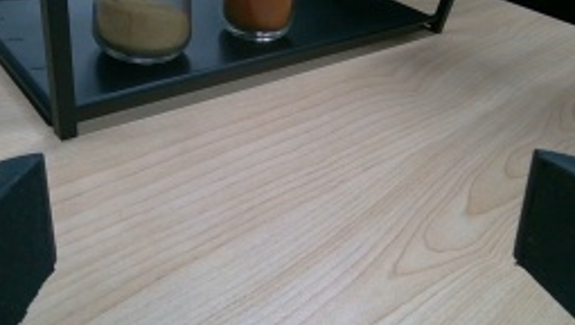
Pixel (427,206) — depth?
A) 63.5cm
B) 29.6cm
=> B) 29.6cm
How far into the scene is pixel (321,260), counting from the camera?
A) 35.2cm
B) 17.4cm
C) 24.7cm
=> C) 24.7cm
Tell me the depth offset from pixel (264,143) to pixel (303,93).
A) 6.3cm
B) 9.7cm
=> A) 6.3cm
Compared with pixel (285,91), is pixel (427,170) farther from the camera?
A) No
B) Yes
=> A) No
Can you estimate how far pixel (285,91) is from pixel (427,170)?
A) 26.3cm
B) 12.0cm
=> B) 12.0cm
